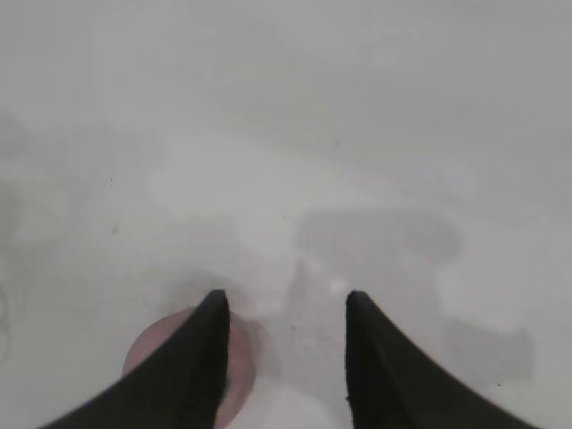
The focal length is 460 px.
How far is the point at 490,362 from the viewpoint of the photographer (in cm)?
23.2

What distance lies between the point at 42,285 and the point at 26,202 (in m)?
0.055

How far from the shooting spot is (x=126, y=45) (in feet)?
0.993

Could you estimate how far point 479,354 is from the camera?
0.234 m

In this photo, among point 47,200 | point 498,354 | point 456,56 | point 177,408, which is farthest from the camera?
point 47,200

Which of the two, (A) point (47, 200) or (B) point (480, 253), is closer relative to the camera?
(B) point (480, 253)

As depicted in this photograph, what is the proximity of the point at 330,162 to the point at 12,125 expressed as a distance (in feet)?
0.705

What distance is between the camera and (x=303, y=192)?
26.5 cm

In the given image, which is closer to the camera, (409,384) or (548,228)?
(409,384)

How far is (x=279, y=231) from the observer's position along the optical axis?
10.37 inches

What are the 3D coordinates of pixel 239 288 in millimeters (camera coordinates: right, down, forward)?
(-29, 48, 263)

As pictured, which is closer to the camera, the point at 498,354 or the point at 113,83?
the point at 498,354

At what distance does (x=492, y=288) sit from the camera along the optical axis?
23.7 cm

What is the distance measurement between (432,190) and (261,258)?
10.2 centimetres

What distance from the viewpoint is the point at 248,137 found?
27.7 centimetres

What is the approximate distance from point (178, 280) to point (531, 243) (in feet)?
0.636

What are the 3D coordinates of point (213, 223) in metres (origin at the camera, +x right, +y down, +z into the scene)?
(-0.045, 0.011, 0.272)

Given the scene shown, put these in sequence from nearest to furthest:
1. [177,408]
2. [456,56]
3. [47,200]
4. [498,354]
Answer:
[177,408] → [498,354] → [456,56] → [47,200]

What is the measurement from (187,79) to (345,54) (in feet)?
0.328

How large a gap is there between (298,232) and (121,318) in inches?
4.59

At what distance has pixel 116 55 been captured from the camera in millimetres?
303

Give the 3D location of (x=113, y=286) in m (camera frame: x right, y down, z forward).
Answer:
(-0.105, 0.049, 0.277)

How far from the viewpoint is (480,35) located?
0.853ft
